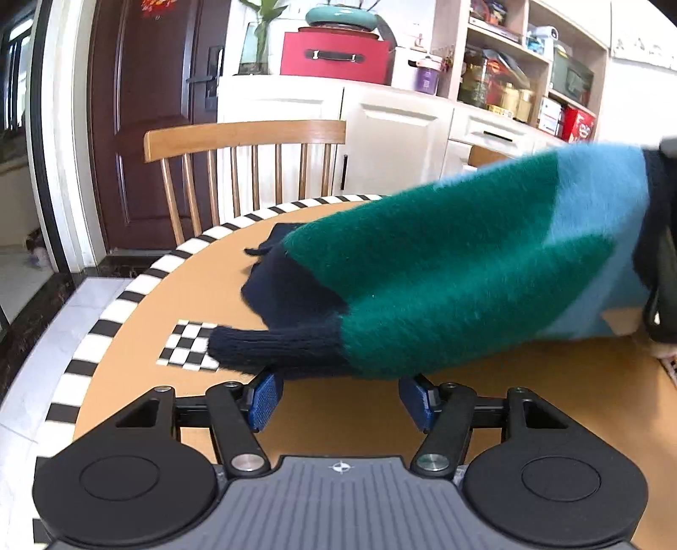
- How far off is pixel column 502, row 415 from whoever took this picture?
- The camera is 3.3 in from pixel column 502, row 415.
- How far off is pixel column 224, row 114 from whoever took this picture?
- The camera is 38.3 in from pixel column 224, row 114.
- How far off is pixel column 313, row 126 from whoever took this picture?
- The camera is 25.9 in from pixel column 313, row 126.
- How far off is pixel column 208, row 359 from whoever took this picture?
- The camera is 7.9 in from pixel column 208, row 359.
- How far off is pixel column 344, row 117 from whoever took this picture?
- The camera is 40.2 in from pixel column 344, row 117.
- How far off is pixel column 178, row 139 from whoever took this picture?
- The camera is 20.7 in from pixel column 178, row 139.
